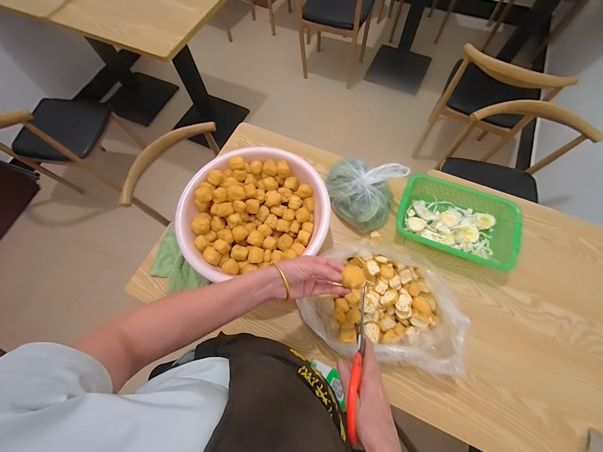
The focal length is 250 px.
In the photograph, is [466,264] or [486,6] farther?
[486,6]

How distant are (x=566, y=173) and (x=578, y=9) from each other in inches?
49.47

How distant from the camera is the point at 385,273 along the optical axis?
565 millimetres

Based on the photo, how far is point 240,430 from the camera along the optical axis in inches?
8.44

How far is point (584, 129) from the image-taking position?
823mm

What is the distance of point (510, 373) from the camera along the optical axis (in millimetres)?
547

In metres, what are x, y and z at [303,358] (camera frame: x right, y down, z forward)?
(0.003, 0.234, 0.447)

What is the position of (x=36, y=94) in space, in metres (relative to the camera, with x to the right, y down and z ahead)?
(-1.628, -0.809, 1.555)

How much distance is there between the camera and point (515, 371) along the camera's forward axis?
0.548m

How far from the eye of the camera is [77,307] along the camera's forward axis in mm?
1227

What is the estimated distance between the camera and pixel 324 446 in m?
0.257

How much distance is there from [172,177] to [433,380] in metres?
1.212

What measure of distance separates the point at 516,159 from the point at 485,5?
50.19 inches

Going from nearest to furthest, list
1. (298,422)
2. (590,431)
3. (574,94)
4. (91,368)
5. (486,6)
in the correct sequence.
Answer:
(91,368)
(298,422)
(590,431)
(574,94)
(486,6)

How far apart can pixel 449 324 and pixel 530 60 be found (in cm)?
223.1

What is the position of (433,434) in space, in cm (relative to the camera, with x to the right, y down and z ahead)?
(57.8, 91.7, 111.0)

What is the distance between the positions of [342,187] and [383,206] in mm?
116

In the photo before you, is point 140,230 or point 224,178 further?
point 140,230

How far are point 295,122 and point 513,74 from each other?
45.83 inches

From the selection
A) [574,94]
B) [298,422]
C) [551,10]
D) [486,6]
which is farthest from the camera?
[486,6]

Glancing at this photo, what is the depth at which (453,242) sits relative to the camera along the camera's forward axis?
0.627 metres

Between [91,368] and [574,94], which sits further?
[574,94]

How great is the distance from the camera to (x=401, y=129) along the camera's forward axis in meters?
1.949
